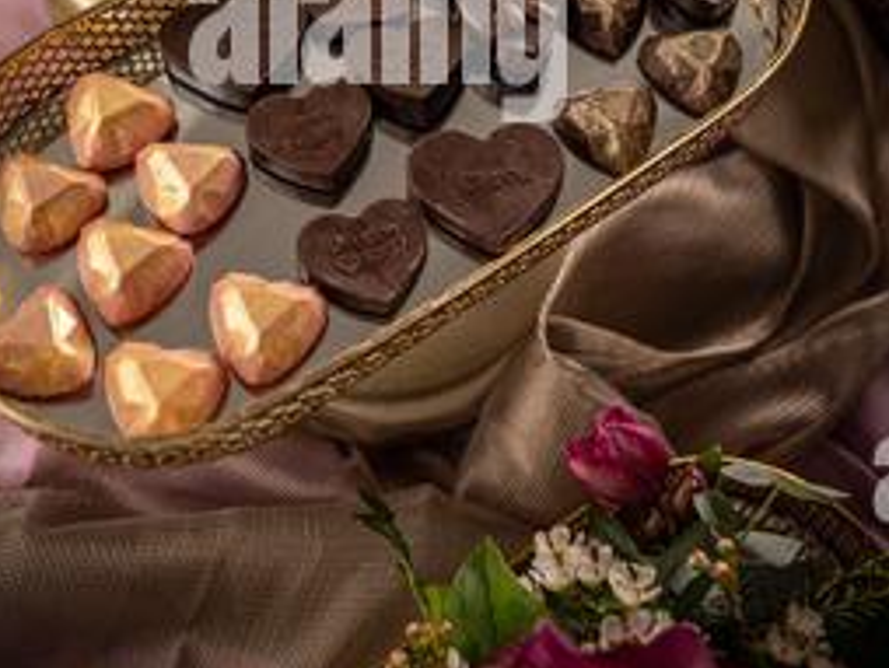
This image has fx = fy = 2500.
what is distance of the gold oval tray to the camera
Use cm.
69.1 cm
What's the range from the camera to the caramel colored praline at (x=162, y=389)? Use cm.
64.1 cm
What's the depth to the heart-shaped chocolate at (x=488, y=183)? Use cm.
67.7 cm
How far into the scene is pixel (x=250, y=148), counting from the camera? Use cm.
69.4 cm
